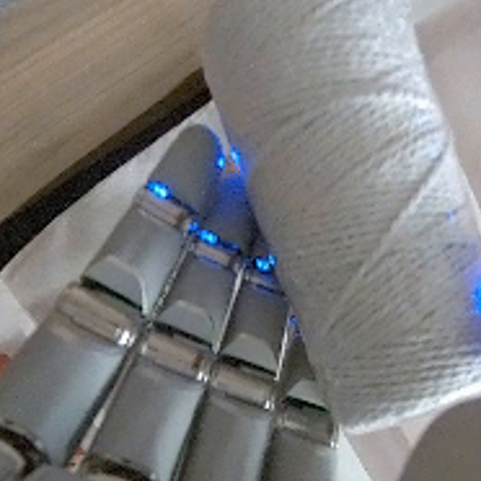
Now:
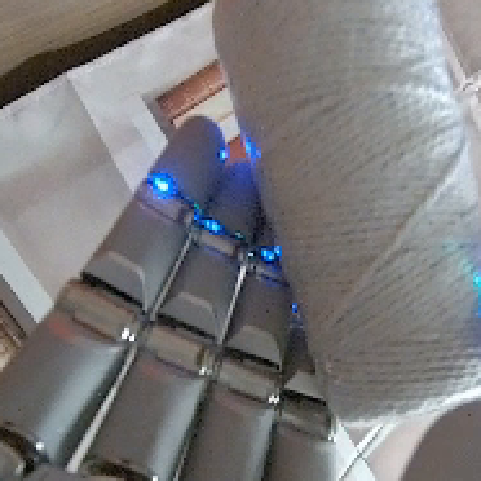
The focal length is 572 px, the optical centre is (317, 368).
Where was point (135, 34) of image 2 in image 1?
out of view
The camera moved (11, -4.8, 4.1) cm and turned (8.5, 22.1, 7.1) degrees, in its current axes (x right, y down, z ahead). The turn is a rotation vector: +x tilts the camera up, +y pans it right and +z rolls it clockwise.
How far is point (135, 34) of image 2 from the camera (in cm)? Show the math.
Match in image 1: out of view, so can't triangulate
Depth ~ 46.0 cm
